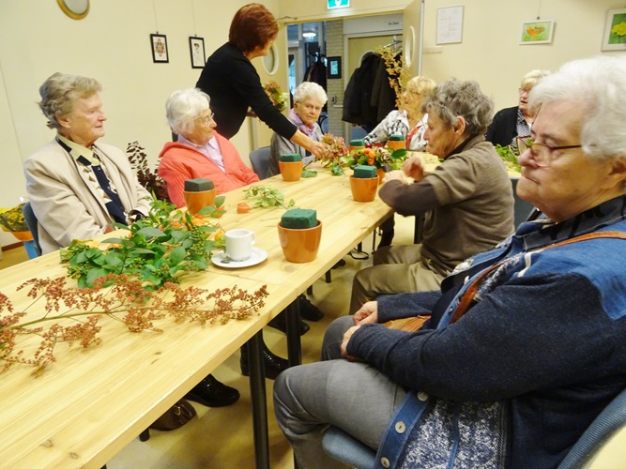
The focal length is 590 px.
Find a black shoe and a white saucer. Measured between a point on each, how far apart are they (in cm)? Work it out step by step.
Black shoe: pixel (213, 393), depth ≈ 205.1 cm
White saucer: pixel (247, 263), depth ≈ 143.4 cm
Difference across the image ≈ 52.1 cm
Depth difference = 205.1 - 143.4 = 61.7 cm
Distance = √(difference across the image² + depth difference²) = √(52.1² + 61.7²) = 80.8 cm
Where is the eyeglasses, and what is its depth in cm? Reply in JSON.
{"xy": [541, 150], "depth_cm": 119.7}
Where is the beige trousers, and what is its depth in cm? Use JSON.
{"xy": [393, 275], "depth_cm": 191.8}
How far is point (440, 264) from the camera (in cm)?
188.9
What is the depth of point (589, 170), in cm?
113.8
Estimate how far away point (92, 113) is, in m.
2.039
